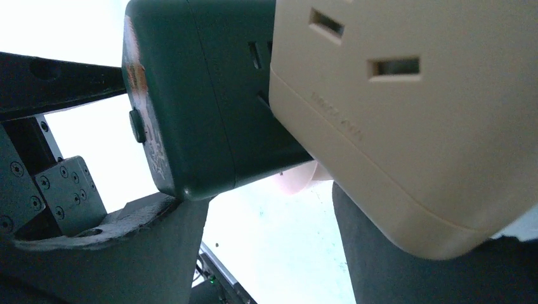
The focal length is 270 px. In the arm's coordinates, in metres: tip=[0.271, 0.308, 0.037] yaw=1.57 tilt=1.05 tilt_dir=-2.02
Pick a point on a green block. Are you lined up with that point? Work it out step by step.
Green block: at (190, 95)
Spot straight below the gripper: (285, 179)
Error right in the picture ≈ 0.027 m, ignoring height (the point only appears left of the landing spot because of the viewpoint)
Error up in the picture ≈ 0.064 m
Picture right, in the arm's axes = (cos(yaw), sin(yaw)) = (cos(1.57), sin(1.57)) = (0.001, 1.000)
Picture up, in the arm's axes = (-sin(yaw), cos(yaw)) = (-1.000, 0.001)
Move = error right × picture right + error up × picture up = 0.027 × (0.001, 1.000) + 0.064 × (-1.000, 0.001) = (-0.064, 0.027) m
Target = tip + move = (0.271, 0.308) + (-0.064, 0.027) = (0.207, 0.335) m
Length of the move = √((-0.064)² + 0.027²) = 0.069 m
Lined up (within 0.02 m)? 0.069 ≥ 0.02, so no
